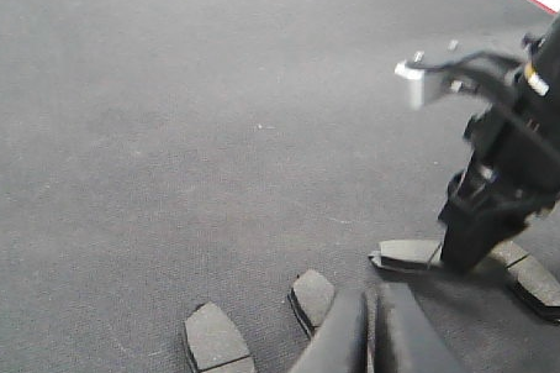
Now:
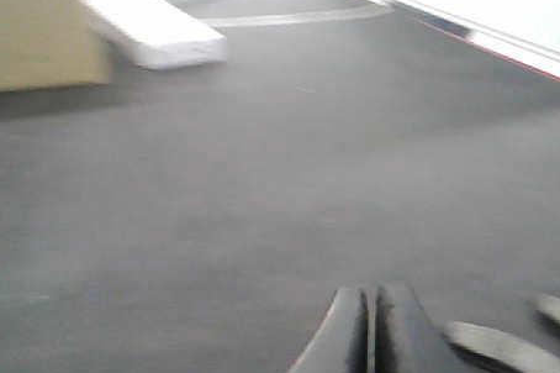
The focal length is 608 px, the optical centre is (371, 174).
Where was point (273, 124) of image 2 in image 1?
[212, 11]
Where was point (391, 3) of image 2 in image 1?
out of view
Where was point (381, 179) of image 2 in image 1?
[324, 86]
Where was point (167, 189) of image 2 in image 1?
[85, 73]
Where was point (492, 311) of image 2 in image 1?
[420, 236]
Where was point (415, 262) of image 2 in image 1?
[347, 178]
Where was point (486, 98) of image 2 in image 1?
[445, 7]
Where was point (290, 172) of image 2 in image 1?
[226, 67]
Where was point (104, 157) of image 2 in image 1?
[16, 28]
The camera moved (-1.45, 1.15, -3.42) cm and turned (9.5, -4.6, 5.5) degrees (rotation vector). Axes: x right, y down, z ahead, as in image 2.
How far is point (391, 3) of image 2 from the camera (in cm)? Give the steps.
Same point in image 1: out of view, so can't triangulate
Estimated depth ≈ 166.6 cm
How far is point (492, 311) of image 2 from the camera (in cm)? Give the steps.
Same point in image 1: (420, 236)
Lens distortion: small
Without the rotation = (420, 236) rotated by (-9.5, 4.6, -5.5) degrees = (483, 334)
Shift in y = 334 - 311 = 23 px
Pixels from centre = 334 - 174 = 160 px
Depth = (focal length × move down - pixels from centre × move ahead) / shift = (608 × 1.15 - 160 × (-3.42)) / 23 = (699.2 - (-547.2)) / 23 = 1246.4 / 23 = 54.2 cm
